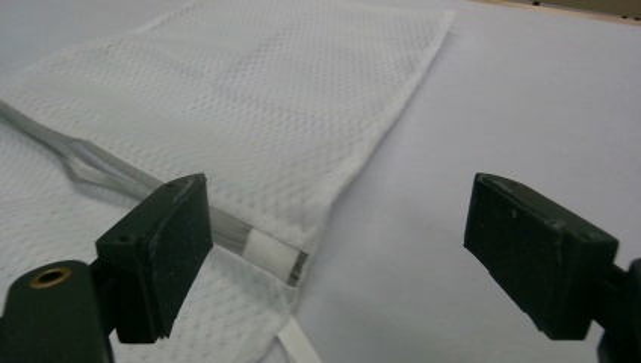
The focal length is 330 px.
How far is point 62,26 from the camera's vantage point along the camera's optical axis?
36.6 cm

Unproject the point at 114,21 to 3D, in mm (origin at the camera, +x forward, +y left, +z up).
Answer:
(365, 230, 178)

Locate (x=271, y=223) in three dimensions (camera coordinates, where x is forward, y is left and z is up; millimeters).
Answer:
(173, 26, -22)

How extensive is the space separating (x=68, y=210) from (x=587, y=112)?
33.8cm

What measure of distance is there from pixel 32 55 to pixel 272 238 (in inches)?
13.33

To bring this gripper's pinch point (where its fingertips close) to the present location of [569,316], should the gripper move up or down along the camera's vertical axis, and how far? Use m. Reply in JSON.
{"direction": "down", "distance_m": 0.022}

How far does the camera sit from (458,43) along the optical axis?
0.302 meters

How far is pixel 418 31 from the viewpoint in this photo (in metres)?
0.309

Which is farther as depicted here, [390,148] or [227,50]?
[227,50]

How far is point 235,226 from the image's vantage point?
0.172m

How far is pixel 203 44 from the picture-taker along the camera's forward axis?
30.9cm

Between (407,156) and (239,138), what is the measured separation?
0.110 metres

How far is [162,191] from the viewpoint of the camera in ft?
0.282

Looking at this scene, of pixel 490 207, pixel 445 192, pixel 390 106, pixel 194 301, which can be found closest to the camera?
pixel 490 207

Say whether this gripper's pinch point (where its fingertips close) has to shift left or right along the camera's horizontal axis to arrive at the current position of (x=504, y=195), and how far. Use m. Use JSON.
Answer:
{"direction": "right", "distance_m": 0.038}

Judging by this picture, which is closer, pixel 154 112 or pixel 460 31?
pixel 154 112

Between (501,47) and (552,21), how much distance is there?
82mm

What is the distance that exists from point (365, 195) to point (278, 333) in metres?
0.086

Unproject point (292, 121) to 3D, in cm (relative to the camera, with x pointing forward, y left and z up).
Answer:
(22.7, 1.9, 4.1)

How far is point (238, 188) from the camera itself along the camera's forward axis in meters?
0.189

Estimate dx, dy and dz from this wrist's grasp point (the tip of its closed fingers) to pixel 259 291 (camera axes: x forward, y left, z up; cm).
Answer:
(3.8, 3.7, -4.4)

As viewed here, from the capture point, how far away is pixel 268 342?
0.137m

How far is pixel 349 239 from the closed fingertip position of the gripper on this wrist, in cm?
6.2

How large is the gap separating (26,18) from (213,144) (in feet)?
1.215

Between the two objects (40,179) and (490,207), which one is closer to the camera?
(490,207)

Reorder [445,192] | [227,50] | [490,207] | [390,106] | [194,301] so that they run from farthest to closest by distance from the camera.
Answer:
[227,50] → [390,106] → [445,192] → [194,301] → [490,207]

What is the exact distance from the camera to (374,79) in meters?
0.260
